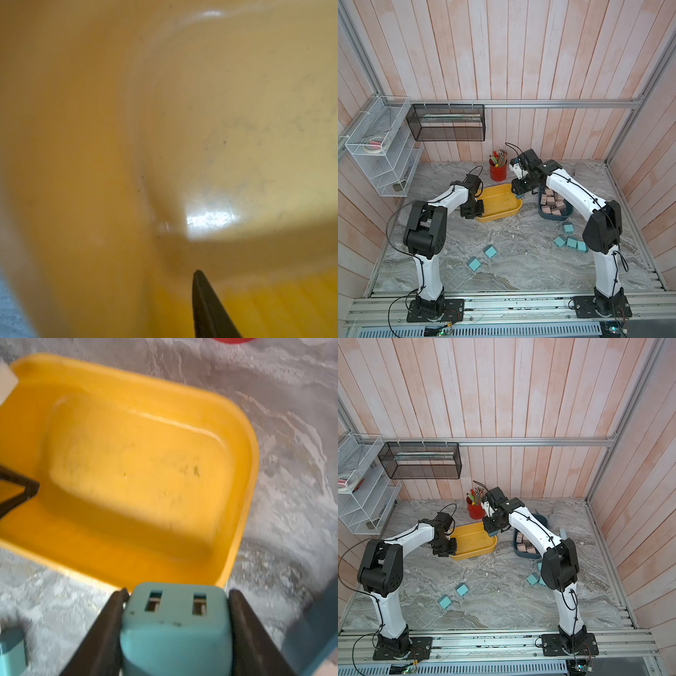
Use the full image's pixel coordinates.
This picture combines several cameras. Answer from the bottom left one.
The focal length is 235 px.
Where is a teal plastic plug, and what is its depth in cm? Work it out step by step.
Pixel: (175, 624)
Edges: (119, 633), (232, 633)
Size in pixels = 232 − 119 = 113 px
True size ≈ 3.5 cm
Distance = focal length × true size ÷ size in pixels = 235 × 3.5 ÷ 113 = 7.3 cm
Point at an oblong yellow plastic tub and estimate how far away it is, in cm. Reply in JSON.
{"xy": [252, 469], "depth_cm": 17.8}
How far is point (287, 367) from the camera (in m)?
0.238
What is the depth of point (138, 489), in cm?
25.4
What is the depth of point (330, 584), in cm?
22.0
